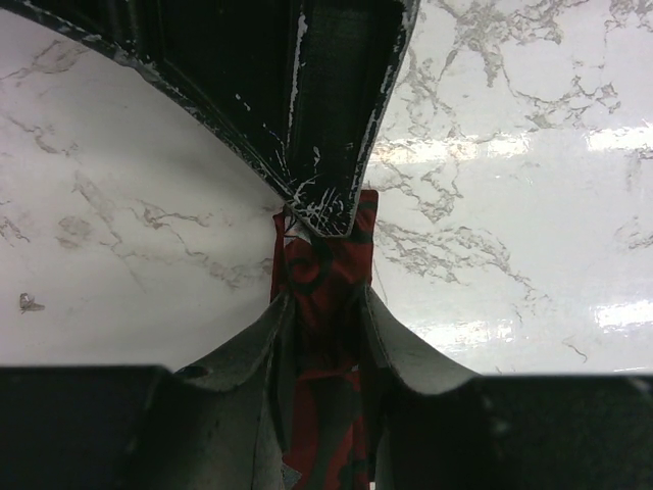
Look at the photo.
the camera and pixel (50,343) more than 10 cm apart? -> yes
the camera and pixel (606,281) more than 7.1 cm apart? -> yes
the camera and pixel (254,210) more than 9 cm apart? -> yes
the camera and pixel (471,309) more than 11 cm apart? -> yes
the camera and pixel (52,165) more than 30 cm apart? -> no
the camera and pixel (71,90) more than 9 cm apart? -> yes
